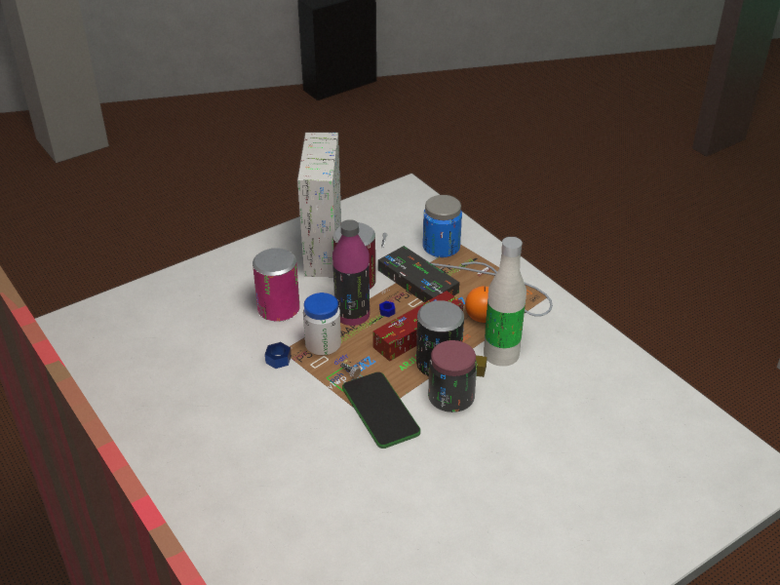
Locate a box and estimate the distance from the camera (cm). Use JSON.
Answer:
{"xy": [416, 274], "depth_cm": 178.9}

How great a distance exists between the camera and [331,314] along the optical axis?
1.612m

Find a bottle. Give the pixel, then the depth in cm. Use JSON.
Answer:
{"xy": [505, 307], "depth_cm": 156.5}

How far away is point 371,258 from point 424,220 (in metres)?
0.147

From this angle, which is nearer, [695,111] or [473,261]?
[473,261]

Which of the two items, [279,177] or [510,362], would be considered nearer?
[510,362]

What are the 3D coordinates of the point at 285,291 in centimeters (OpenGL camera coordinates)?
(-17.7, 0.2, -168.8)

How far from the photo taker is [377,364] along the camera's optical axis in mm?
1648

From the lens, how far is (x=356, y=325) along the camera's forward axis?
5.652 feet

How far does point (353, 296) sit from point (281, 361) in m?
0.164

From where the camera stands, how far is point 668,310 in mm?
3112

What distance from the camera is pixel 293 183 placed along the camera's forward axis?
3.663 meters

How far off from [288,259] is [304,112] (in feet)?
8.142

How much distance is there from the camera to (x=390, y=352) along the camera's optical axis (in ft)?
5.382

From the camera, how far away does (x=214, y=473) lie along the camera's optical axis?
57.87 inches

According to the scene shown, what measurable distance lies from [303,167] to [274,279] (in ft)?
0.679

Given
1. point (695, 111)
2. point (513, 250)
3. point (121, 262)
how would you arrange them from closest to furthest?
point (513, 250), point (121, 262), point (695, 111)

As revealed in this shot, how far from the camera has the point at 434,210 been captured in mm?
1814

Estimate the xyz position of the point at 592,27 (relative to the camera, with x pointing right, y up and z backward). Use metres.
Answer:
(0.883, 1.156, -4.367)
